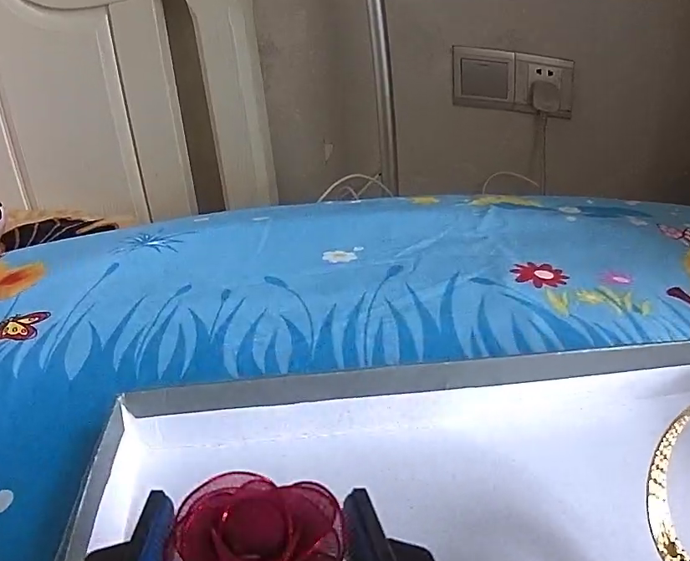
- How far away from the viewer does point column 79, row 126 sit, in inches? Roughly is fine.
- About 28 inches
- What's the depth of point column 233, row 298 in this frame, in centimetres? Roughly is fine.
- About 30 centimetres
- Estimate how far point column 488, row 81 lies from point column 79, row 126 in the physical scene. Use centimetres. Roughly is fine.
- About 62 centimetres
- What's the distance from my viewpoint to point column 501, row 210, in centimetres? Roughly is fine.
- About 40 centimetres
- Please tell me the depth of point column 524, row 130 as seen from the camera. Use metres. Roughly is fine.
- About 0.71 metres
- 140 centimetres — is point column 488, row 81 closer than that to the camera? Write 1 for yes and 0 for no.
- 1
